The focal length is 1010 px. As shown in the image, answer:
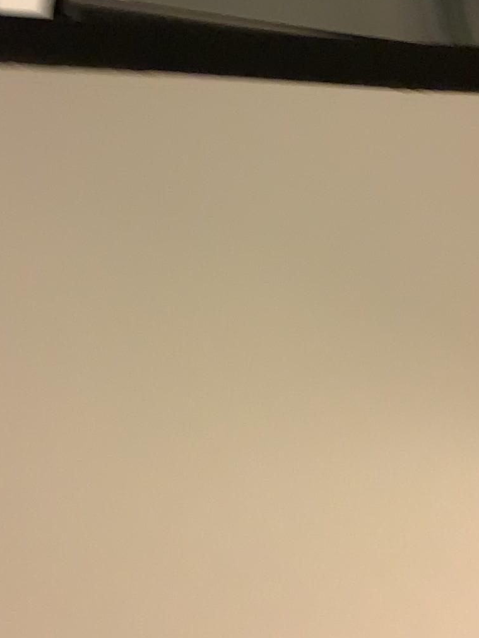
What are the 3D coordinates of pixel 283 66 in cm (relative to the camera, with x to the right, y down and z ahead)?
(4, -21, 82)

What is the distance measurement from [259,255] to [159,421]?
146 mm

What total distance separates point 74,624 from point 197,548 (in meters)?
0.09

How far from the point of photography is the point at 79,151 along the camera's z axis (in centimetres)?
75

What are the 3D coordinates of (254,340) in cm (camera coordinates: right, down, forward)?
(1, 2, 70)

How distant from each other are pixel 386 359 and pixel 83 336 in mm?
212

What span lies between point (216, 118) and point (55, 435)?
280 mm

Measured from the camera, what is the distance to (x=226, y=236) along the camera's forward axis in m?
0.73

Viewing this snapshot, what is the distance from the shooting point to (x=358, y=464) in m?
0.68

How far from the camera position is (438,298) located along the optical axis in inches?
29.2

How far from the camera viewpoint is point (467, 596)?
65 cm

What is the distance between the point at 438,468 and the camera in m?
0.69

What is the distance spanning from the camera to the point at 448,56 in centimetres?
86

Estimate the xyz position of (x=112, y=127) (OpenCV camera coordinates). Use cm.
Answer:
(-10, -14, 76)

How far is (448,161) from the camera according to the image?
0.80 meters

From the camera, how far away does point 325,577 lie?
0.64m
